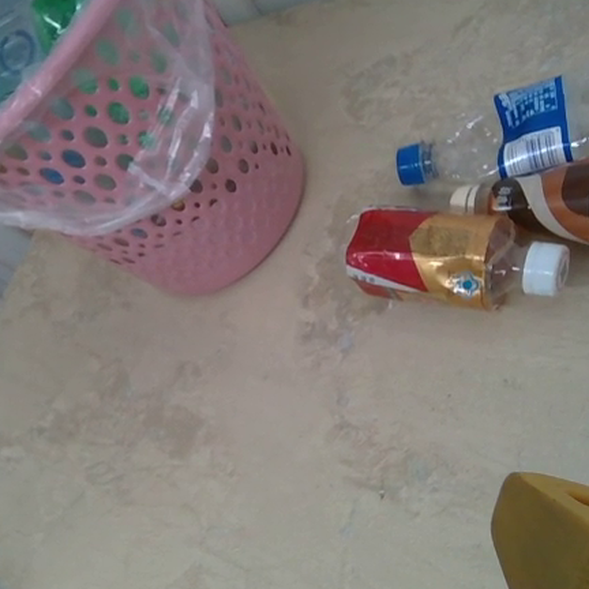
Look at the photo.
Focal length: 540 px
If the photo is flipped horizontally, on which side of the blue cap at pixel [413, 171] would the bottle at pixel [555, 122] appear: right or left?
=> left
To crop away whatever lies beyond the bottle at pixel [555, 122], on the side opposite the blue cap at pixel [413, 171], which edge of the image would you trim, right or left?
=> right
